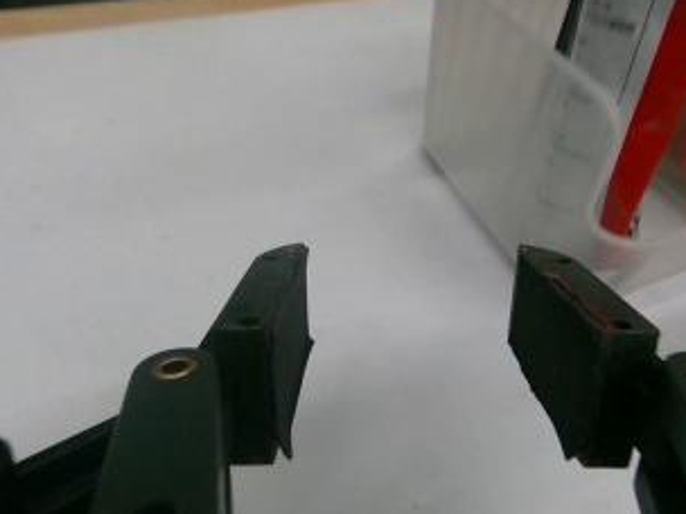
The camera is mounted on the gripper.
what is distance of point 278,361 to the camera Approximately 7.8 centimetres.
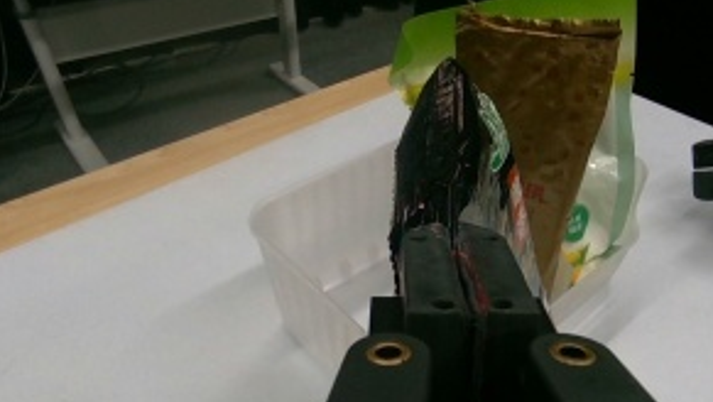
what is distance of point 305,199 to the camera Approximately 32.7 centimetres.
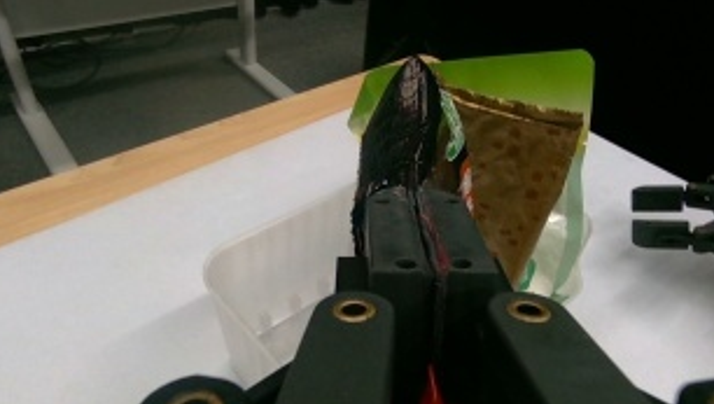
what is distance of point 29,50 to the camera Approximately 188.8 centimetres.
